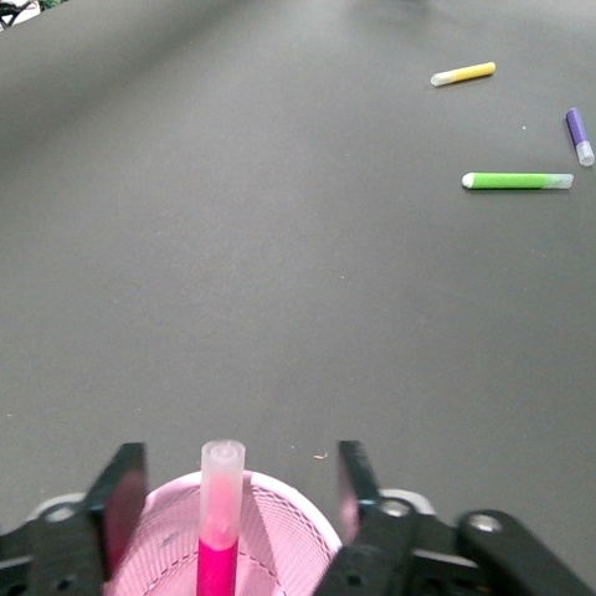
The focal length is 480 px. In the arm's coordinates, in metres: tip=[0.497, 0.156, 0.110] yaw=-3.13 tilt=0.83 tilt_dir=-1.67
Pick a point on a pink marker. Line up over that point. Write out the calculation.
Pink marker: at (217, 528)
Where the gripper would land: (240, 502)
Offset right in the picture: about -0.008 m
Offset up in the picture: about -0.008 m
Picture right, in the arm's axes = (cos(yaw), sin(yaw)) = (cos(-3.13), sin(-3.13)) = (-1.000, -0.012)
Picture up, in the arm's axes = (-sin(yaw), cos(yaw)) = (0.012, -1.000)
Move = offset right * picture right + offset up * picture up = -0.008 * (-1.000, -0.012) + (-0.008) * (0.012, -1.000) = (0.008, 0.008) m
New position = tip + move = (0.497, 0.156) + (0.008, 0.008) = (0.505, 0.164) m
Distance to move = sqrt(0.008^2 + 0.008^2) = 0.011 m
Lined up before the move (within 0.02 m)? 0.011 < 0.02, so yes
